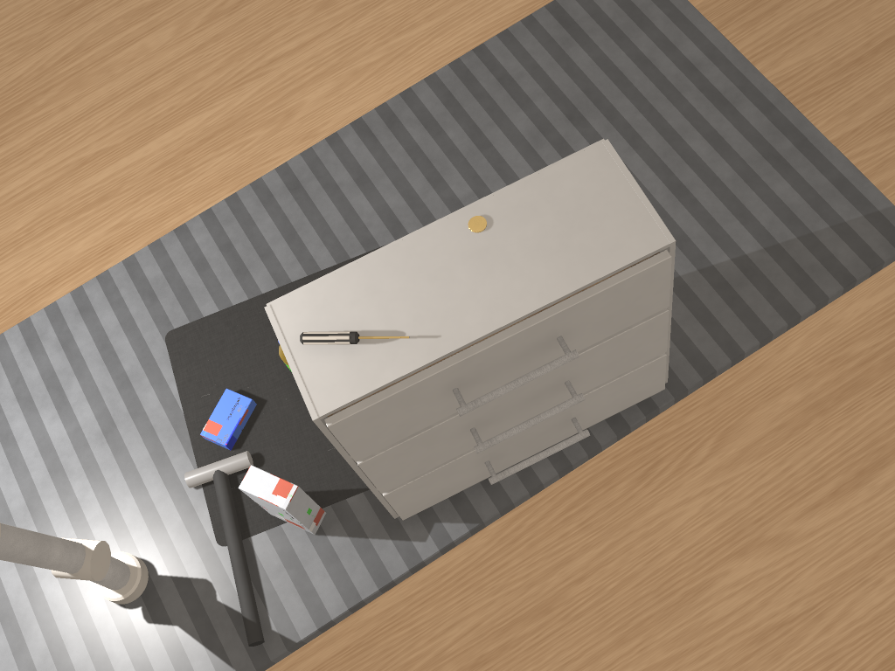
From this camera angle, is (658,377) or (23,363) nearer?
(658,377)

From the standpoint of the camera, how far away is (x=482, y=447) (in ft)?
4.77

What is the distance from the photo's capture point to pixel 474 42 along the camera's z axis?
9.578ft

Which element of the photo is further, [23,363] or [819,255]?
[23,363]

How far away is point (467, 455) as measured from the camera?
1.55 m

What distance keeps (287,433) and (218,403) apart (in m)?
0.13

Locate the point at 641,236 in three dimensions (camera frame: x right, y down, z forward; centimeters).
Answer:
(23.6, -12.1, 129.2)

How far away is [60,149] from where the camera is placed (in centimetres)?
300.8

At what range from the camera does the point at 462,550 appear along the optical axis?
2.34 m

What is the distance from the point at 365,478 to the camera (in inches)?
58.53

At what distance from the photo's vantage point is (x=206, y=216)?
78.10 inches

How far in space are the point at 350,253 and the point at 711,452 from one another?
0.97 meters

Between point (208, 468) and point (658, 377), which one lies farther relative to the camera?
point (208, 468)

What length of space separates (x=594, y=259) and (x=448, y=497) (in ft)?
1.82

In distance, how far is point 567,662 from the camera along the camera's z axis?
7.245 feet

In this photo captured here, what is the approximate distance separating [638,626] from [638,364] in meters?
0.89

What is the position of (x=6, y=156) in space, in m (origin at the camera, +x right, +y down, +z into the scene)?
(-1.263, -0.512, 3.031)
